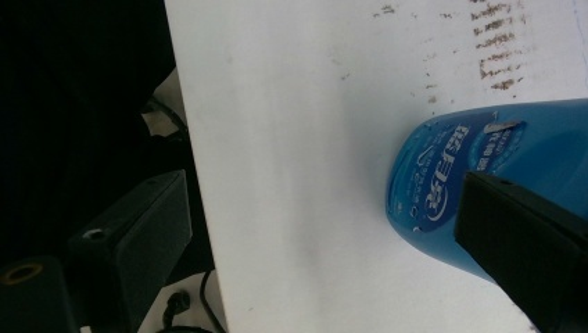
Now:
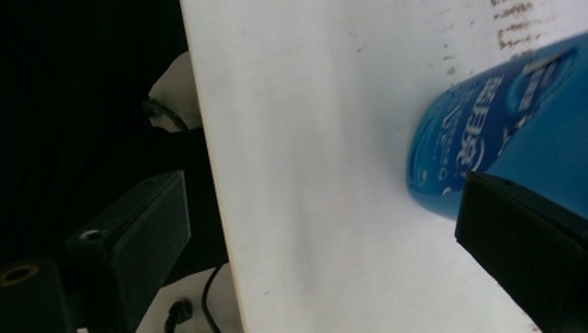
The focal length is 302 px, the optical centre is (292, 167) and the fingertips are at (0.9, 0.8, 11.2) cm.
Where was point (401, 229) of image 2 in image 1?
[379, 251]
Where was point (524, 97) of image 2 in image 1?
[482, 158]
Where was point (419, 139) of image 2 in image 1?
[397, 169]
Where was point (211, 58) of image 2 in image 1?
[198, 85]
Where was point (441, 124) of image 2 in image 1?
[416, 160]
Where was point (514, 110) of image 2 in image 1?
[474, 168]
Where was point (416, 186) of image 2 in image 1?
[393, 215]
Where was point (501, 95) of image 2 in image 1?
[465, 147]
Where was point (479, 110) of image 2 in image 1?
[447, 157]
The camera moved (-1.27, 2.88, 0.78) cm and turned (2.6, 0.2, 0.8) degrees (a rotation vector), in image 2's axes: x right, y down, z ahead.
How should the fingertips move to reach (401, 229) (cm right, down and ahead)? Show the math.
Match in image 1: (379, 251)
Lens distortion: small
With the camera's turn undone = (379, 251) rotated by (-2.6, -0.2, -0.8) degrees = (380, 265)
Disparity in y = 265 - 229 = 36 px
Pixels from centre = 265 - 167 = 98 px
Depth = (focal length * move down - pixels from centre * move ahead) / disparity = (302 * 2.88 - 98 * 0.78) / 36 = (869.76 - 76.44) / 36 = 793.32 / 36 = 22.0 cm
Right of the camera = (x - centre x) * depth / focal length = (401 - 292) * 22.0 / 302 = 7.9 cm
Down from the camera = (y - centre y) * depth / focal length = (229 - 167) * 22.0 / 302 = 4.5 cm
Offset = (right, down, depth) - fingertips = (7.9, 4.5, 22.0) - (0.9, 0.8, 11.2) = (7.0, 3.7, 10.8) cm
Between the fingers? no
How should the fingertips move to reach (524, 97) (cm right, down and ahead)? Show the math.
Match in image 1: (482, 158)
Lens distortion: small
With the camera's turn undone = (482, 158) rotated by (-2.6, -0.2, -0.8) degrees = (480, 169)
Disparity in y = 169 - 97 = 72 px
Pixels from centre = 169 - 167 = 2 px
Depth = (focal length * move down - pixels from centre * move ahead) / disparity = (302 * 2.88 - 2 * 0.78) / 72 = (869.76 - 1.56) / 72 = 868.2 / 72 = 12.1 cm
Right of the camera = (x - centre x) * depth / focal length = (524 - 292) * 12.1 / 302 = 9.3 cm
Down from the camera = (y - centre y) * depth / focal length = (97 - 167) * 12.1 / 302 = -2.8 cm
Offset = (right, down, depth) - fingertips = (9.3, -2.8, 12.1) - (0.9, 0.8, 11.2) = (8.4, -3.6, 0.9) cm
Between the fingers? no
